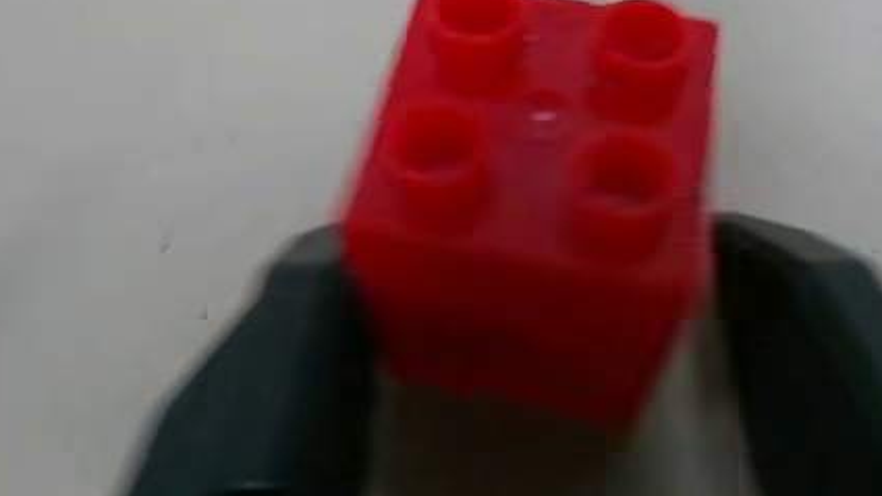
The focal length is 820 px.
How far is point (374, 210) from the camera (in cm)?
7.5
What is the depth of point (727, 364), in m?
0.092
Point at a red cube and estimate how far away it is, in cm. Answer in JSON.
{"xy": [538, 194], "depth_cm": 7.5}
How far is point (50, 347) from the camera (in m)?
0.098
